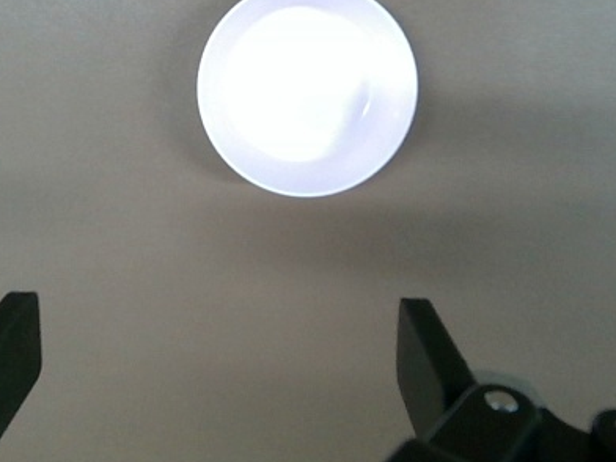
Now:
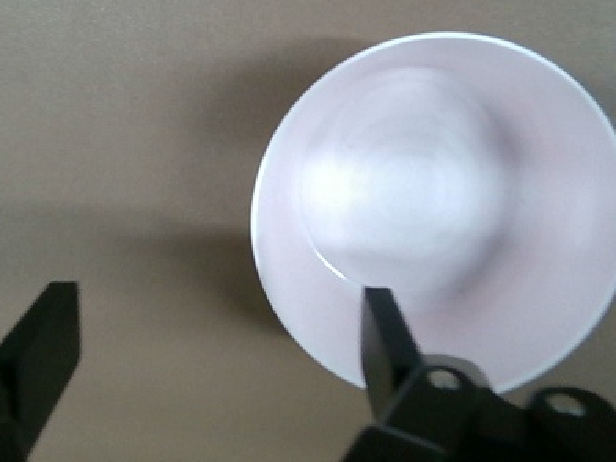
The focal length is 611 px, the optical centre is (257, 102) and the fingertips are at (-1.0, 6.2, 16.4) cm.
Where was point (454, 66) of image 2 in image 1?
[314, 3]
